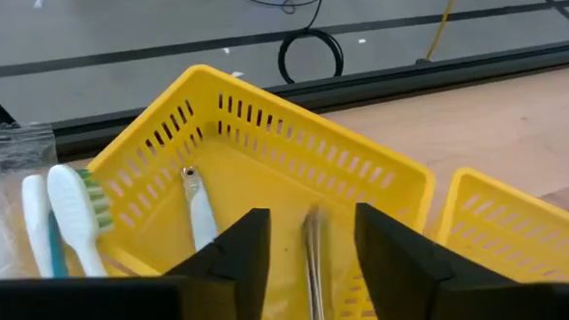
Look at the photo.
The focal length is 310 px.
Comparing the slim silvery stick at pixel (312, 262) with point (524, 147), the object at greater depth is point (524, 147).
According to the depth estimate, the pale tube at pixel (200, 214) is 7.3 inches from the camera.
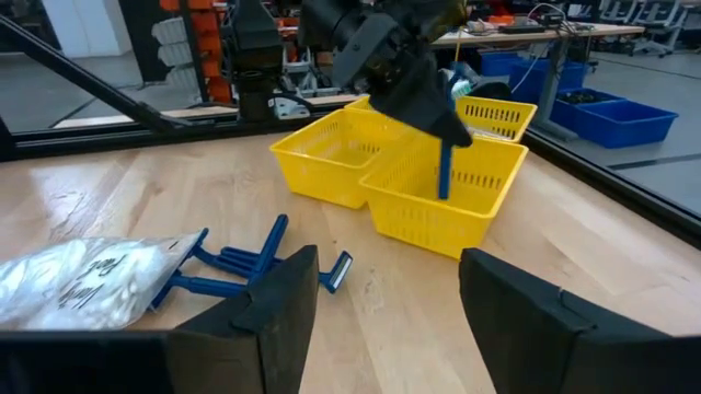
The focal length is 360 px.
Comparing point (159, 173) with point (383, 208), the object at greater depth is point (159, 173).
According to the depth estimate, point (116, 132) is 21.1 inches from the camera.
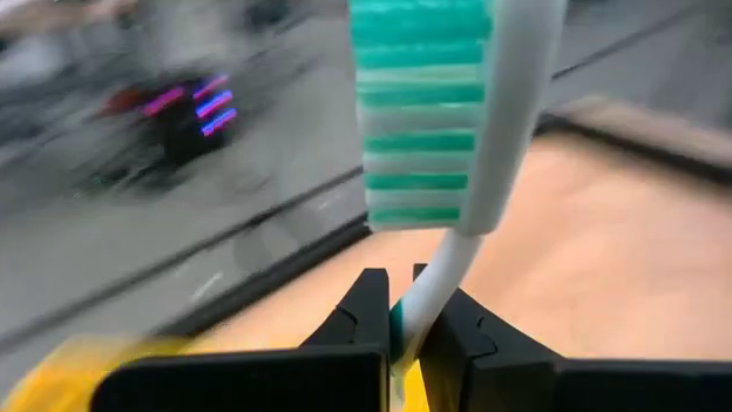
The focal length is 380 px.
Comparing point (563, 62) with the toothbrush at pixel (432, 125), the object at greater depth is point (563, 62).
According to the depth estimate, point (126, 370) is 1.4 inches from the camera.
